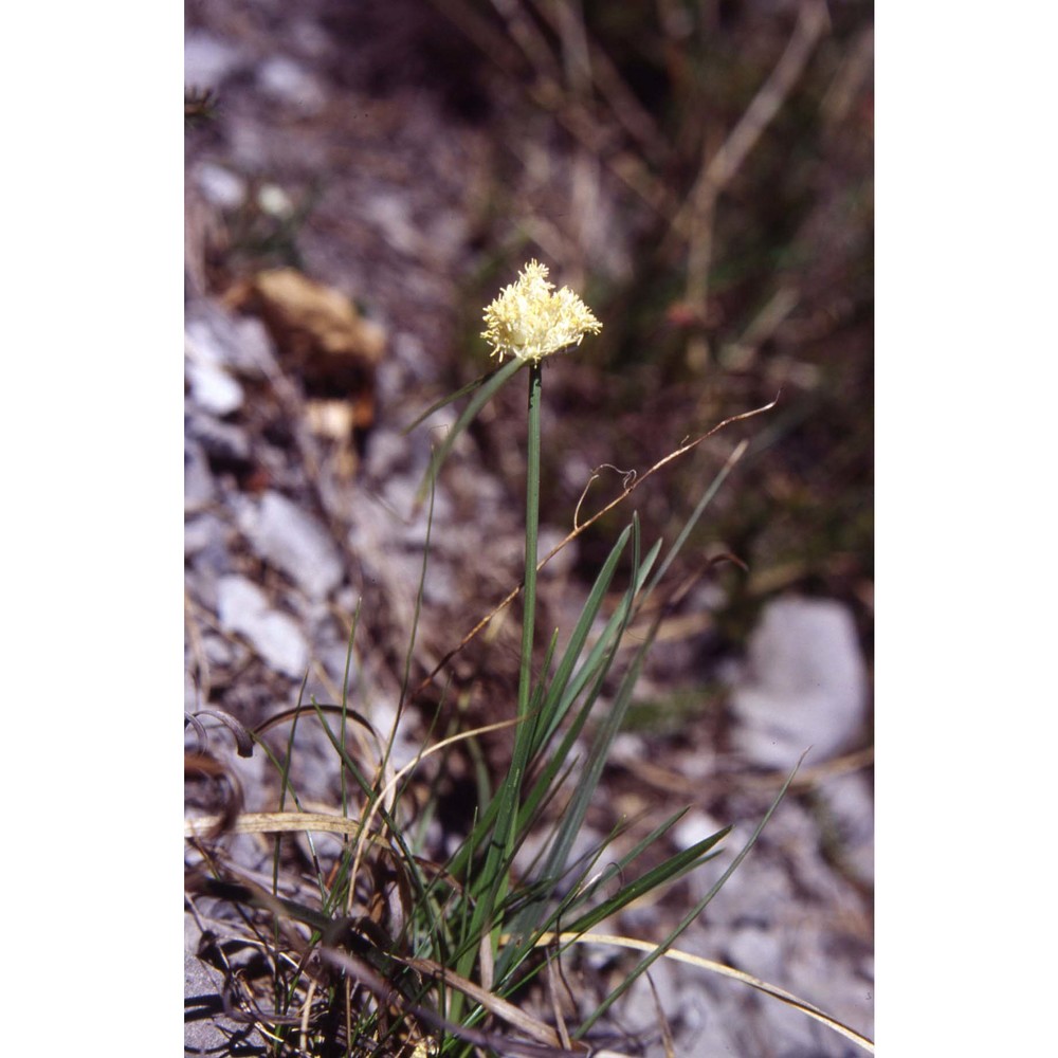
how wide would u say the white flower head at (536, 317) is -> 2.1 cm
